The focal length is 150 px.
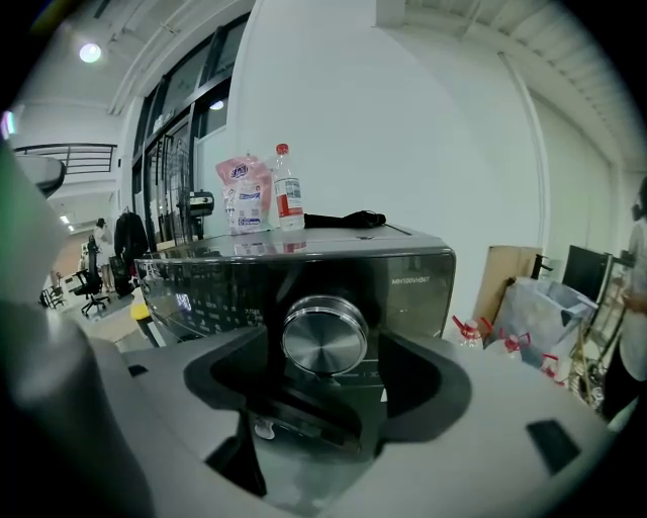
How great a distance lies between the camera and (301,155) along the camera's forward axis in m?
0.777

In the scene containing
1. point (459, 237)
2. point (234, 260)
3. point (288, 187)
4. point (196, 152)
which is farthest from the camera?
point (196, 152)

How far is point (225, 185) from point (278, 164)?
24.7 cm

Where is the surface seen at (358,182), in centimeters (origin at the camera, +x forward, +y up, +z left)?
(75.5, 38.9, -18.1)

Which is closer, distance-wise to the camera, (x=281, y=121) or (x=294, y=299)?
(x=294, y=299)

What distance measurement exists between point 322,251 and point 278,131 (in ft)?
3.426

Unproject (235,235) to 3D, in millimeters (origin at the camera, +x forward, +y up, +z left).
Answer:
(426, 63, 274)

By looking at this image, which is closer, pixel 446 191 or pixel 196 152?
pixel 446 191

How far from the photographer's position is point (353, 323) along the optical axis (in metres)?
0.090

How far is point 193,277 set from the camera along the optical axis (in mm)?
126

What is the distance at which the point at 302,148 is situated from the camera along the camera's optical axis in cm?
76.5

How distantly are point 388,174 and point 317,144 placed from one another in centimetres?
42.4

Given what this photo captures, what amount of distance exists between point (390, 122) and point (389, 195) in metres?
0.411

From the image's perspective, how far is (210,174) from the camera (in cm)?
129.0

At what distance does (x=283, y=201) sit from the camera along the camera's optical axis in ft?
1.134

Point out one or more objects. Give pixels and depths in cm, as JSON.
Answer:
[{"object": "bottle", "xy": [287, 190], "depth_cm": 33.9}, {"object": "pink detergent pouch", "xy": [243, 197], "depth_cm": 41.4}]

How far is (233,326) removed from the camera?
125 mm

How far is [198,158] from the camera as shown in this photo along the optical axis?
4.240 ft
